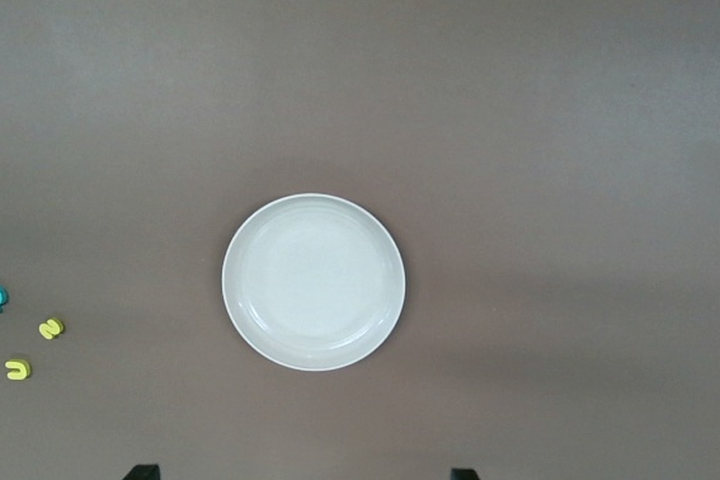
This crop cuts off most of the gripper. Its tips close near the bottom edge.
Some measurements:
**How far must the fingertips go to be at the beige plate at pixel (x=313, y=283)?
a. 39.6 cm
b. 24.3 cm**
a.

